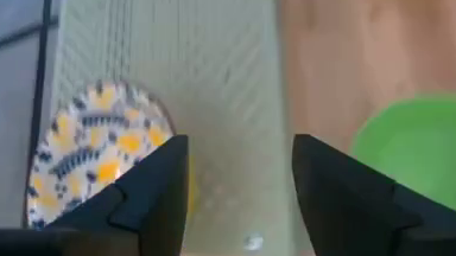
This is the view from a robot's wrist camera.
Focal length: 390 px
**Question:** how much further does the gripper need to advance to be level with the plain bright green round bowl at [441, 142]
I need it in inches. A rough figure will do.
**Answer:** Looks like 7 inches.

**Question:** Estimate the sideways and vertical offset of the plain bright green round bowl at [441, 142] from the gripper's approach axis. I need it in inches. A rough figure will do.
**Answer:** You'd move 7 inches to the right and 3 inches down.

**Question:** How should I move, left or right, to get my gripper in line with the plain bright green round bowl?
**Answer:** Right, that's it.

